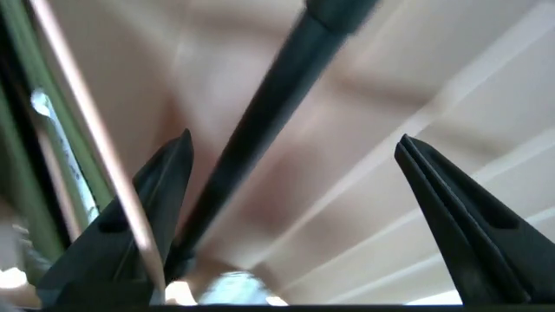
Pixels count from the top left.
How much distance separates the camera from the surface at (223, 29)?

34.1 centimetres.

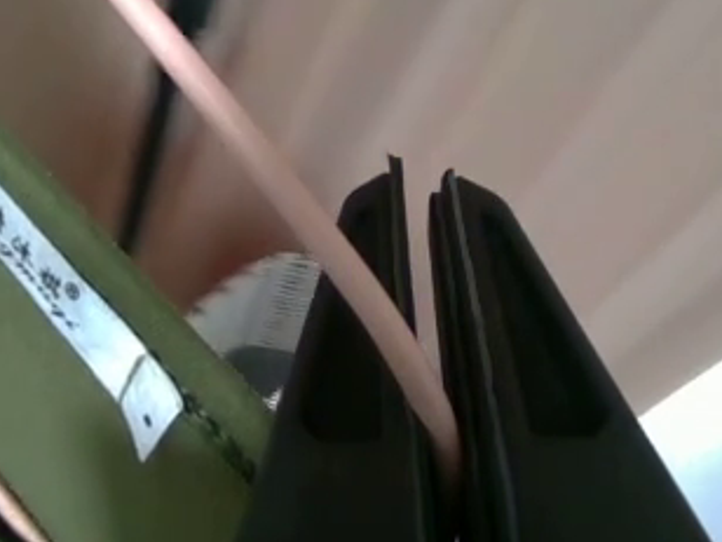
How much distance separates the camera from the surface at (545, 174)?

92.5 centimetres.

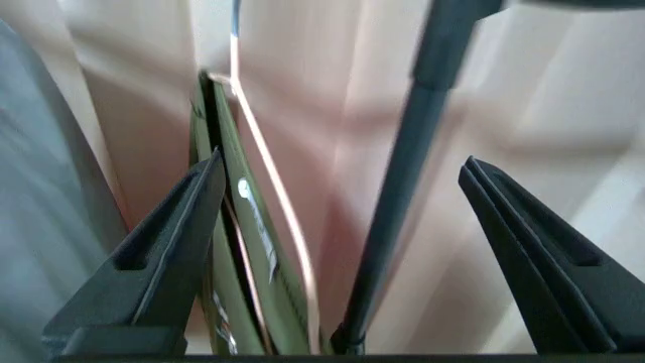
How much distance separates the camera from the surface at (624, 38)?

29.8 centimetres.

